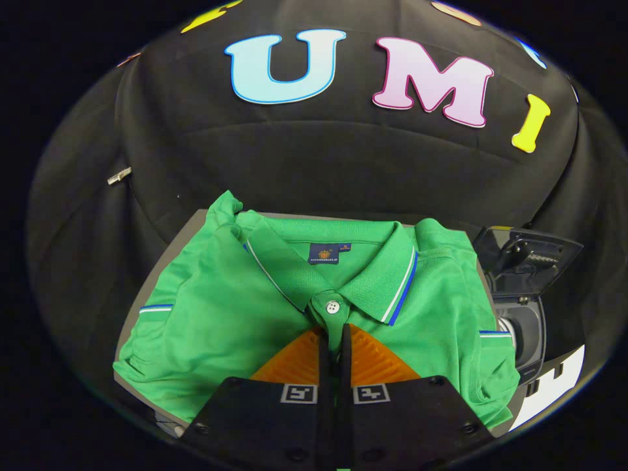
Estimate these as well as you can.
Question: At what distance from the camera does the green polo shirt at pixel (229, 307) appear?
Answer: The green polo shirt at pixel (229, 307) sits about 14 cm away.

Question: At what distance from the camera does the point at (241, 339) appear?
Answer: The point at (241, 339) sits about 12 cm away.

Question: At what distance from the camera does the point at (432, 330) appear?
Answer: The point at (432, 330) sits about 12 cm away.

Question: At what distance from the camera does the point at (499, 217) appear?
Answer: The point at (499, 217) sits about 64 cm away.

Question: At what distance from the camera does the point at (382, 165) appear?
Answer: The point at (382, 165) sits about 61 cm away.

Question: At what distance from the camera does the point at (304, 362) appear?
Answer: The point at (304, 362) sits about 9 cm away.

